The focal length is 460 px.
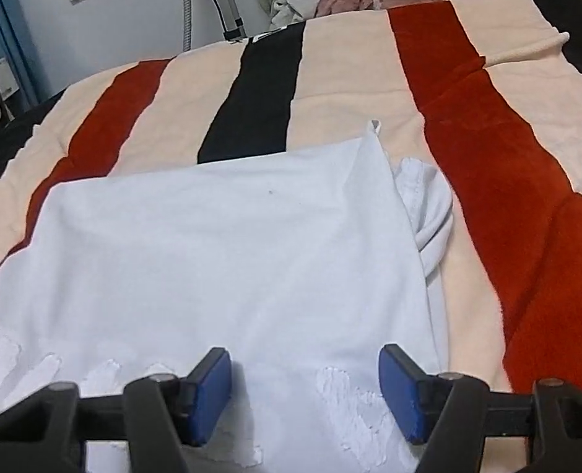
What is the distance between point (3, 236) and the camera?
1.245 ft

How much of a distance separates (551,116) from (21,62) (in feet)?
6.364

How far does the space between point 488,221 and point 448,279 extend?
0.056 m

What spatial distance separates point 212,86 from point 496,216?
1.273 feet

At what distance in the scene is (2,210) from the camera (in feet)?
1.374

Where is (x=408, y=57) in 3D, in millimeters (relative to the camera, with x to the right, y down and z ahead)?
(124, -192, 453)

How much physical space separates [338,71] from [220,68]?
0.185 metres

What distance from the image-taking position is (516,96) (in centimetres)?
36.0

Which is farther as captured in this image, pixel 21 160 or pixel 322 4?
pixel 322 4

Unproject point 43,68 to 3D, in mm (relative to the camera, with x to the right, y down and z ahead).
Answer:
(-1066, -728, 1678)

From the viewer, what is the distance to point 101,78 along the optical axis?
2.147 feet

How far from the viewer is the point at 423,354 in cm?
15.2

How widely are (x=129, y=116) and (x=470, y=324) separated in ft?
1.557

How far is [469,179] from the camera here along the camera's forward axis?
27.6cm

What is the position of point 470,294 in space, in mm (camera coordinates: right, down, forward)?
(85, 27, 205)

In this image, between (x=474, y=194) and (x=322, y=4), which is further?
(x=322, y=4)

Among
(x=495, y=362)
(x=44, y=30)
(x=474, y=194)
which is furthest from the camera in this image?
(x=44, y=30)

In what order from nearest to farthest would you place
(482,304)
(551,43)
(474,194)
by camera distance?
(482,304), (474,194), (551,43)

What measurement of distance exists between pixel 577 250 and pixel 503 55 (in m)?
0.289

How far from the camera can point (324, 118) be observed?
1.235 feet

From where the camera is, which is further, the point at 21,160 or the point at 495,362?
the point at 21,160

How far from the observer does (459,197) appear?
0.263 metres

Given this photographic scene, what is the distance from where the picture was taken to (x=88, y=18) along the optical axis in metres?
1.573
